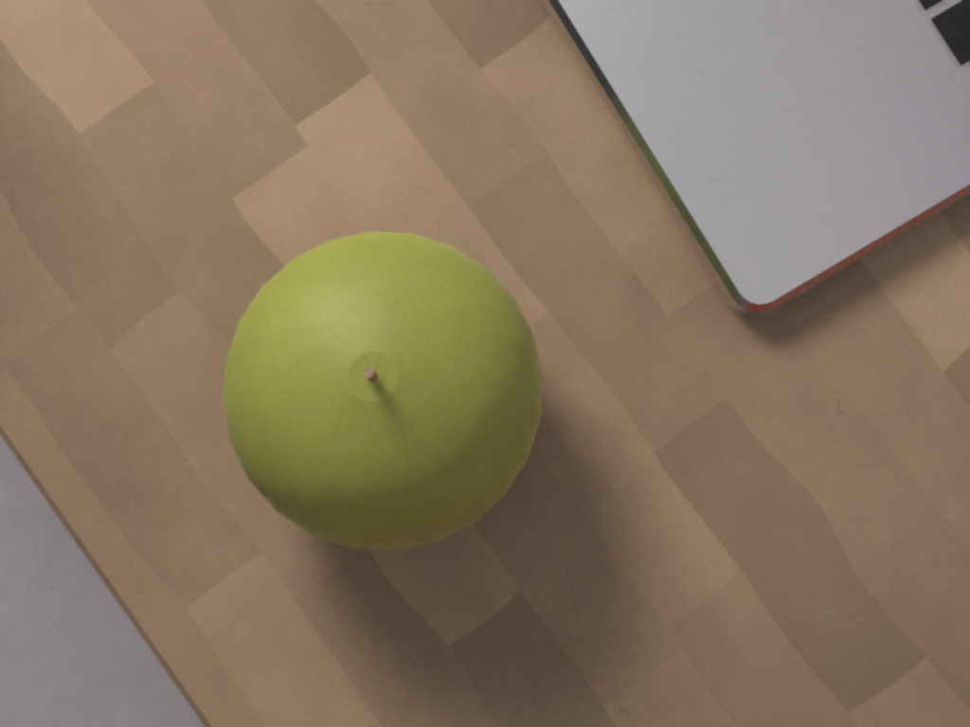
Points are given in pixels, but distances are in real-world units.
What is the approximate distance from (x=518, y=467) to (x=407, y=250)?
0.062 metres

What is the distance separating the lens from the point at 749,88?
1.430 feet

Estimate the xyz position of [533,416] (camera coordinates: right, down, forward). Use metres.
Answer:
(0.012, 0.014, 0.387)

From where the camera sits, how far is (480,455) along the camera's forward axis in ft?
1.221

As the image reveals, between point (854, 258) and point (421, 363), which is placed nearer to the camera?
point (421, 363)

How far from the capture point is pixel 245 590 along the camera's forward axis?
0.433 metres

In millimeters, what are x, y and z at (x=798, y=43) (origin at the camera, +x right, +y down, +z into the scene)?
(90, -92, 437)

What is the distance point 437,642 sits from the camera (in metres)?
0.432

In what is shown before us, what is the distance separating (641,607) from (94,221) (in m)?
0.194

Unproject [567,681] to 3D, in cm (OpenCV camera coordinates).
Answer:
(2.3, 9.0, 43.0)

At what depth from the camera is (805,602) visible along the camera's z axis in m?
0.432

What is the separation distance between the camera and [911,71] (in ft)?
1.430

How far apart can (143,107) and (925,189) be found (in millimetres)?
228

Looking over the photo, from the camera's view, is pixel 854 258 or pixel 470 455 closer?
pixel 470 455

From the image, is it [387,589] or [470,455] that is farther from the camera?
[387,589]

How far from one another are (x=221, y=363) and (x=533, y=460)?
9.4 cm

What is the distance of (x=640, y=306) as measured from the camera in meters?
0.441

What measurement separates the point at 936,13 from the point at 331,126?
0.178 meters

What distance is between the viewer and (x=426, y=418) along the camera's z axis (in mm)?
363

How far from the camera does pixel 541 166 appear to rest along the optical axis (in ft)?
1.463

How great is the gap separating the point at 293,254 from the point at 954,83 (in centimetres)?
19.6
